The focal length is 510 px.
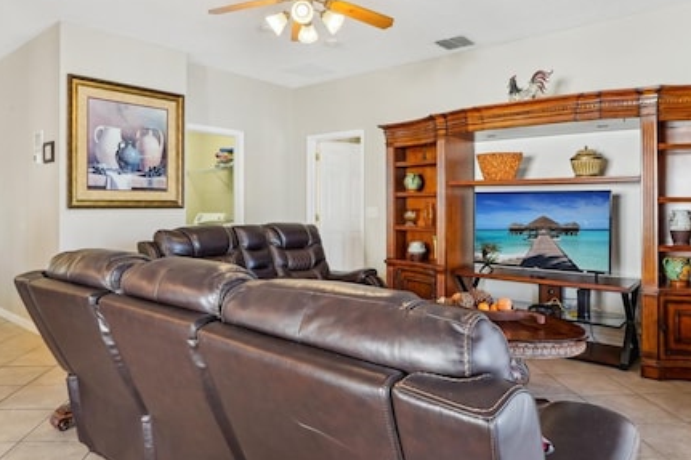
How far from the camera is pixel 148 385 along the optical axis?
5.91 feet

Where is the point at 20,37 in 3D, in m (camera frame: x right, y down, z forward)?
(-3.01, -1.79, 4.58)

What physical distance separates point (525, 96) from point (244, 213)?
3485 millimetres

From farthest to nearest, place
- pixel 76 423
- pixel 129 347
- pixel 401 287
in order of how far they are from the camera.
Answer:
pixel 401 287
pixel 76 423
pixel 129 347

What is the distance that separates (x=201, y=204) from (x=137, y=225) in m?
2.83

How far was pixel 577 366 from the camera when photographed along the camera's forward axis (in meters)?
3.87

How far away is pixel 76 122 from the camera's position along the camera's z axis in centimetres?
423

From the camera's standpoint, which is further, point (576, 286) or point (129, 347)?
point (576, 286)

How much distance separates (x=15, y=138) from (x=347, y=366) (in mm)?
5193

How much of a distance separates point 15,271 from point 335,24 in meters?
4.05

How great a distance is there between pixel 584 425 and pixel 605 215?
9.69ft

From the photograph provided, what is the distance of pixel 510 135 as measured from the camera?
4575 millimetres

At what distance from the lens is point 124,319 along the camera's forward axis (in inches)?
67.9

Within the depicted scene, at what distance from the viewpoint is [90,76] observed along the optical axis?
4317 mm

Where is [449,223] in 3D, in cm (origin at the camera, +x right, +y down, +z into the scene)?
(96, -7, 466)

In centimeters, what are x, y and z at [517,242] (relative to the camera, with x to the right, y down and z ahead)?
(152, 10, 449)

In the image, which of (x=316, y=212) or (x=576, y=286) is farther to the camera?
(x=316, y=212)

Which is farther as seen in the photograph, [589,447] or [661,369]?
[661,369]

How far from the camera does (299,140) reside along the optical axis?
657 centimetres

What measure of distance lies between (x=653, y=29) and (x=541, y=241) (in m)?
1.90

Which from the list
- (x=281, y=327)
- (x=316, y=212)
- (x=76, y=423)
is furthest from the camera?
(x=316, y=212)

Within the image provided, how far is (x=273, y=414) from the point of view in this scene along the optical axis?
4.29 feet

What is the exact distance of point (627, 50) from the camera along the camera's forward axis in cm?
400
